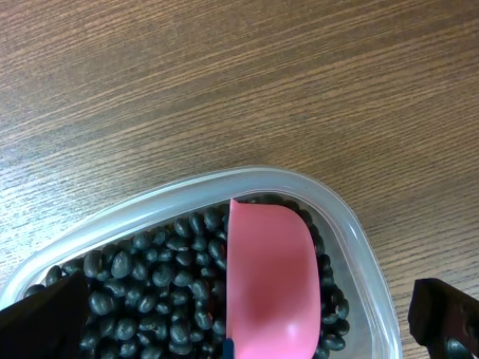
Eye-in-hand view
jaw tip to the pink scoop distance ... 38mm
